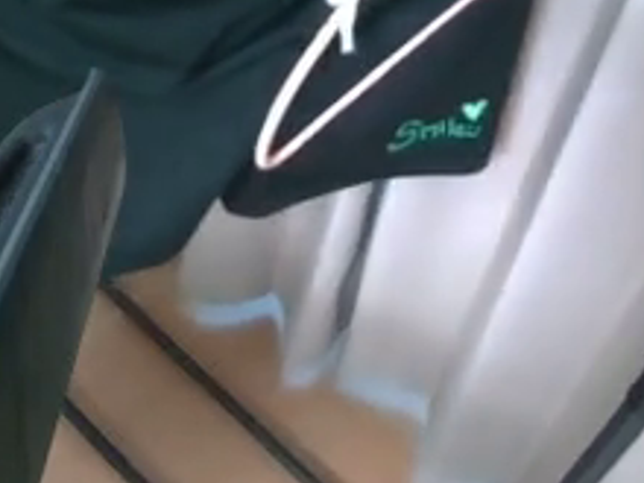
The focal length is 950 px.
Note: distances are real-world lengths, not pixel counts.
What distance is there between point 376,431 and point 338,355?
0.592ft

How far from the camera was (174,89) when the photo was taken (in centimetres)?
70.8

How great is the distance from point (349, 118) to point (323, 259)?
0.412 meters

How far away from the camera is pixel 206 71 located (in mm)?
703

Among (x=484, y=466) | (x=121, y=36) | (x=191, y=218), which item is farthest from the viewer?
(x=484, y=466)

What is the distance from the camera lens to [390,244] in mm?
1066

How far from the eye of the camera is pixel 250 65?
69.8cm

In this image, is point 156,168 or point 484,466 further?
point 484,466

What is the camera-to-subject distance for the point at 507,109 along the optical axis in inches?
34.09

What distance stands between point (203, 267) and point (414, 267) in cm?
43.7

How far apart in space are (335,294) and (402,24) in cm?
58.2

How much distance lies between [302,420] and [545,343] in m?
0.529

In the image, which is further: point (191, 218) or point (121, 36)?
point (191, 218)

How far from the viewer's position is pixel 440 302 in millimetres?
1137

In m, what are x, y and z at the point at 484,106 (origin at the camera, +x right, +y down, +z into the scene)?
(0.137, -0.114, 0.787)

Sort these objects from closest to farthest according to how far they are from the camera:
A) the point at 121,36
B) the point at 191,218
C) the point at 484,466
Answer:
the point at 121,36 → the point at 191,218 → the point at 484,466

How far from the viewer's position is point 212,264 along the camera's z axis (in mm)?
1416

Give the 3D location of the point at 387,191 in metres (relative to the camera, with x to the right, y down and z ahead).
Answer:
(0.070, -0.053, 0.999)

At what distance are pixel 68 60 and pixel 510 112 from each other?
0.402 meters

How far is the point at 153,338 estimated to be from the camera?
1.460m

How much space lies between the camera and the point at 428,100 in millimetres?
772

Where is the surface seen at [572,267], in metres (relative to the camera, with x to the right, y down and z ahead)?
(0.238, 0.025, 0.889)
